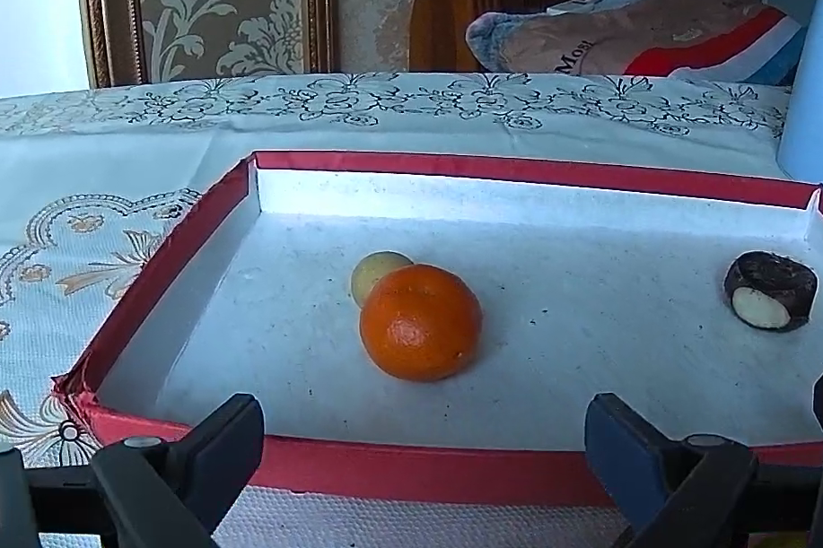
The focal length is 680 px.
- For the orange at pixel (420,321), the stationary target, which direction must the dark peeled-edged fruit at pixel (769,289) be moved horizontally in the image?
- Left.
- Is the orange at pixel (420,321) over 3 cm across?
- Yes.
